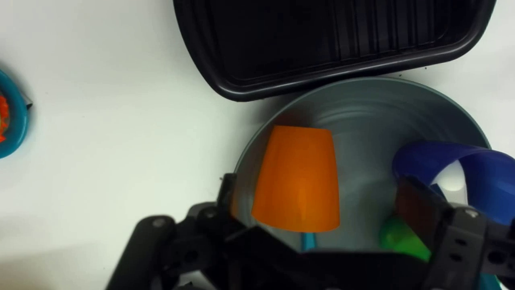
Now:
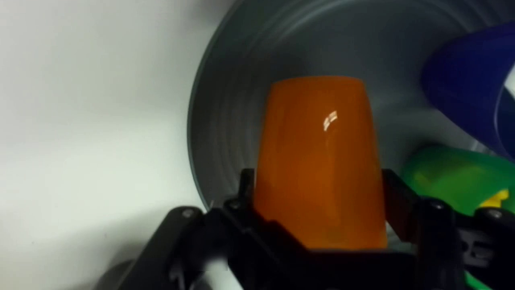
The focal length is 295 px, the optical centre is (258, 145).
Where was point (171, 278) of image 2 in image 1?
on the gripper
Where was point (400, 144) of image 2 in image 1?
[379, 210]
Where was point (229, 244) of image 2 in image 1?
on the gripper
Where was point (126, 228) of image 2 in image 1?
hidden
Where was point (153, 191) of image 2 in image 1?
hidden
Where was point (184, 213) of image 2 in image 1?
on the gripper
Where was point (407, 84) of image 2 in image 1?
[383, 169]
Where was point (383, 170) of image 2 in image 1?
on the gripper
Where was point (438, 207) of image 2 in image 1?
on the gripper
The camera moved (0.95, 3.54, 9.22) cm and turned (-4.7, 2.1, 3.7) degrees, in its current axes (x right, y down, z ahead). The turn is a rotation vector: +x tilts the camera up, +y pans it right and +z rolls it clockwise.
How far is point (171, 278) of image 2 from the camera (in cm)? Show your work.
Same point in image 1: it moves with the camera, so can't triangulate
Estimated depth ≈ 8.4 cm
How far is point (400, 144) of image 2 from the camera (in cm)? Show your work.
Same point in image 1: (379, 210)
Lens distortion: small
Corrected for the turn = (379, 210) rotated by (4.7, -2.1, -3.7) degrees = (368, 177)
Disparity in y = 177 − 144 = 33 px
Pixels from centre = 177 − 145 = 32 px
Depth = (focal length × move down − pixels from centre × move ahead) ÷ disparity = (295 × 3.54 − 32 × 9.22) ÷ 33 = (1044.3 − 295.04) ÷ 33 = 749.26 ÷ 33 = 22.7 cm
